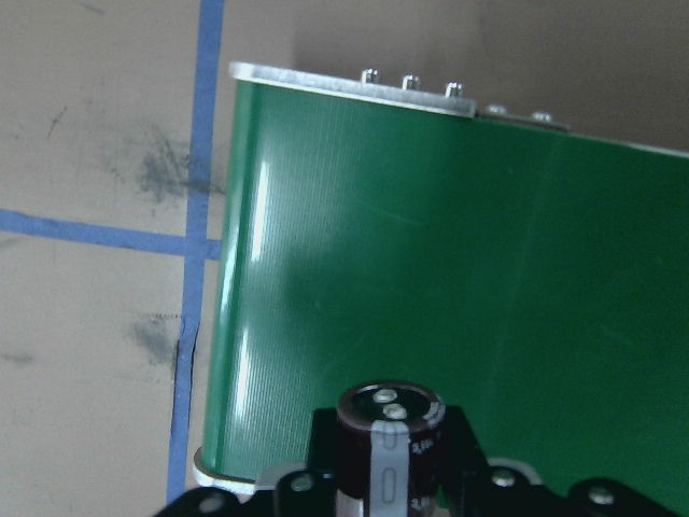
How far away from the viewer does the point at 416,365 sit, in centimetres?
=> Its depth is about 18.8cm.
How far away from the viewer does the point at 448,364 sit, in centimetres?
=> Its depth is about 18.8cm.
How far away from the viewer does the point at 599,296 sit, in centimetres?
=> Its depth is about 18.1cm.
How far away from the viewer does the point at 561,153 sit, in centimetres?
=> Its depth is about 16.8cm.
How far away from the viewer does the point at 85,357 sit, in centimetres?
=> Its depth is about 26.8cm.
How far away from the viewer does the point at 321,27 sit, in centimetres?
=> Its depth is about 22.3cm.
